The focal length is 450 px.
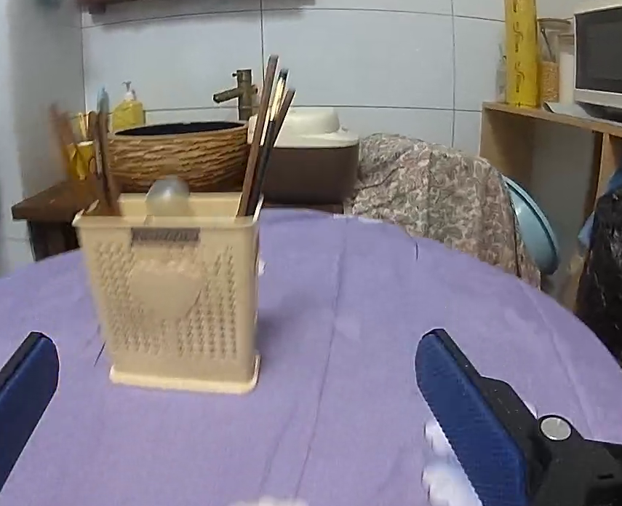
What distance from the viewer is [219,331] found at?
34.5 cm

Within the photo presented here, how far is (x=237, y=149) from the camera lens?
3.275 feet

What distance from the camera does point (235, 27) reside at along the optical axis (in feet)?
3.94

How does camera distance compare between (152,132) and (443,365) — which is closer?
(443,365)

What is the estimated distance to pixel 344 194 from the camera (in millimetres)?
938

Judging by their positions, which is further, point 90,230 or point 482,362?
point 482,362

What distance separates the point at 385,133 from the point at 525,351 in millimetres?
1032

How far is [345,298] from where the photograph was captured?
0.52 metres

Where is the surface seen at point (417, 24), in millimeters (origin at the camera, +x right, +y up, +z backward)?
(350, 678, -1212)

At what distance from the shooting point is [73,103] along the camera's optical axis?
3.884 ft

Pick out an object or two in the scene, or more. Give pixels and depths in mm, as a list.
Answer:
- holder [174,298]: 331 mm
- draped chair [440,189]: 907 mm

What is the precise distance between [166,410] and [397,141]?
88.5cm

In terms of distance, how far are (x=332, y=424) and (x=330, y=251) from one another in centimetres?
33.7

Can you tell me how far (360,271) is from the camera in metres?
0.59

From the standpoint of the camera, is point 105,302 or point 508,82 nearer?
point 105,302

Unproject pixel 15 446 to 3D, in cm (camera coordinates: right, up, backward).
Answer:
(-6.1, -4.5, -7.5)

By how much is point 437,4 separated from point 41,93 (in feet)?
3.94

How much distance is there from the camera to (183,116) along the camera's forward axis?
1.29 meters
